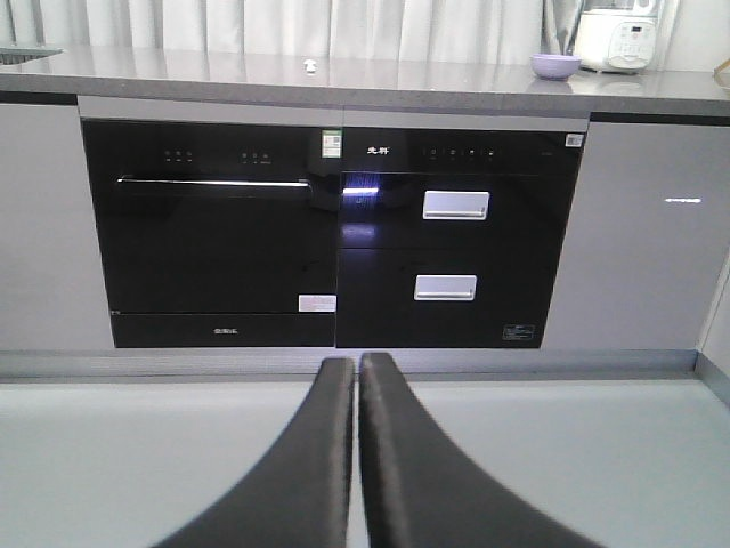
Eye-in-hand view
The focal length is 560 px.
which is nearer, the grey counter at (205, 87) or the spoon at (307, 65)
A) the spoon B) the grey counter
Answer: B
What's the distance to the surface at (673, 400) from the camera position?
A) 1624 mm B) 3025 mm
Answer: A
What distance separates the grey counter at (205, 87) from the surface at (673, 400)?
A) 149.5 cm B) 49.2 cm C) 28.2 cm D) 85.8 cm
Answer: A
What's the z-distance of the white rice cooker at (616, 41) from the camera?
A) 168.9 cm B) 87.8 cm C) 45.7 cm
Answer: A
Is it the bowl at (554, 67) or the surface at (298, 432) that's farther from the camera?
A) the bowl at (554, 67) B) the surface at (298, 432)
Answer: A
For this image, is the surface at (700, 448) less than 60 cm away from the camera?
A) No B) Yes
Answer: A
